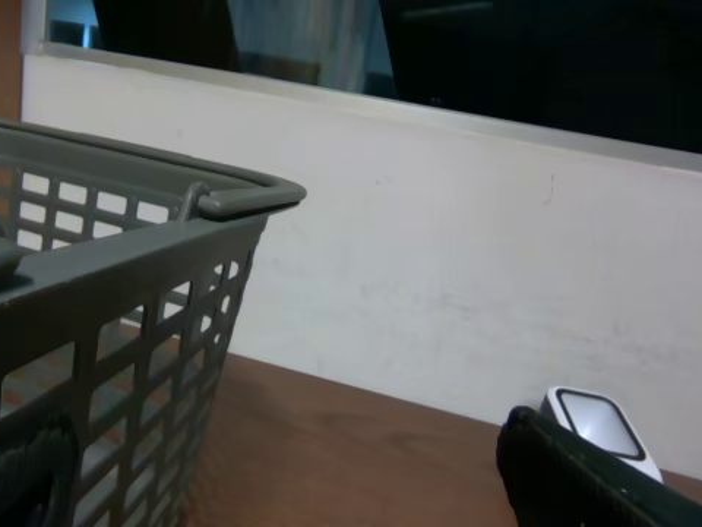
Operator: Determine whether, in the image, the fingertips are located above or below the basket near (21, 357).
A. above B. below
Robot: B
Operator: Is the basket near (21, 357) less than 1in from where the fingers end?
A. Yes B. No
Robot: B
